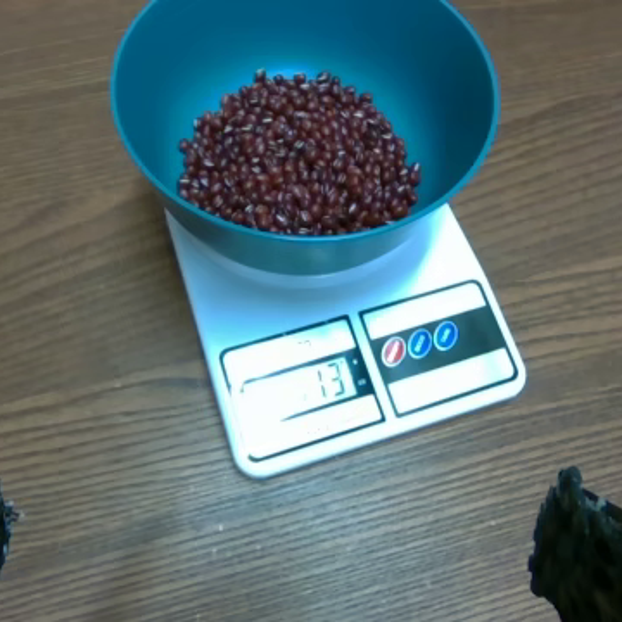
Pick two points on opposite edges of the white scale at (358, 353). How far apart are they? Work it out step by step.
Physical size ≈ 15.1 cm
Edges: (204, 350), (481, 270)
Size in the image = √((481 − 204)² + (350 − 270)²) = 288 px
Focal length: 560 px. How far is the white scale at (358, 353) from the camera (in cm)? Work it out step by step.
Depth = focal length × physical size / size in the image = 560 × 15.1 / 288 = 29.4 cm
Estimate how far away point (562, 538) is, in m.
0.093
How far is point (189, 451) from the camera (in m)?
0.274
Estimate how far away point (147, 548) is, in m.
0.255
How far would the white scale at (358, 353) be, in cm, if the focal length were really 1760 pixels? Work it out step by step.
Depth = focal length × physical size / size in the image = 1760 × 15.1 / 288 = 92.3 cm
